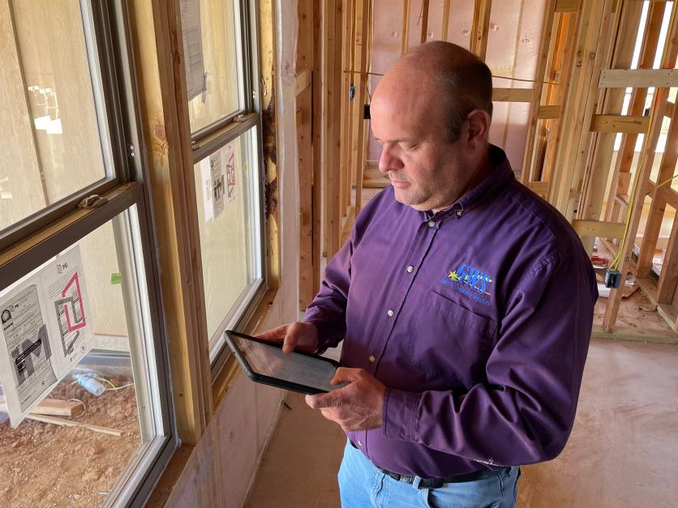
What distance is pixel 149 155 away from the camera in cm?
127

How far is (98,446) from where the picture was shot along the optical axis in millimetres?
1404

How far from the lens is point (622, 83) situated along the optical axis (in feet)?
9.55

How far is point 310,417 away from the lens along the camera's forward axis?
277 centimetres

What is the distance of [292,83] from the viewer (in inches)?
93.0

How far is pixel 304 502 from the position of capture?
2268 millimetres

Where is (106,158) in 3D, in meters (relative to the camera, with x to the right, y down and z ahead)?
(-0.50, -0.20, 1.23)

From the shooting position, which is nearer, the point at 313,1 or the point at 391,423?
the point at 391,423

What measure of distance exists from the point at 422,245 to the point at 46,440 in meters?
0.93

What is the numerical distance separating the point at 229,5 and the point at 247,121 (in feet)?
1.33

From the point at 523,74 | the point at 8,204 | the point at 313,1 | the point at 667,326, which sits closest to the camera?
the point at 8,204

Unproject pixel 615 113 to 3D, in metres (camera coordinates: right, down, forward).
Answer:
(1.77, -0.90, 3.68)

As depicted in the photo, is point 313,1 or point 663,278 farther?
point 663,278

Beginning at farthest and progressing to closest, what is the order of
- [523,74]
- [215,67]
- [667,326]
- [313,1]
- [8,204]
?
[523,74] → [667,326] → [313,1] → [215,67] → [8,204]

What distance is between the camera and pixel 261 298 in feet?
8.00

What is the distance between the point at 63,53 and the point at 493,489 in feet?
4.13

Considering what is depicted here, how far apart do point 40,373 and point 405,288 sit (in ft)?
2.40

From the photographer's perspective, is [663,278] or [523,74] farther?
[523,74]

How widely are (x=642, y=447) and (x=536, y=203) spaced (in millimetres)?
2057

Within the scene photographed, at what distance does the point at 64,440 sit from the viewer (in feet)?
4.27

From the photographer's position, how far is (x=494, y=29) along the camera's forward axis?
20.8 feet

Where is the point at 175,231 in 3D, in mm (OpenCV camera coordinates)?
(-386, -53, 1350)

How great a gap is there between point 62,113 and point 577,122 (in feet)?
8.83
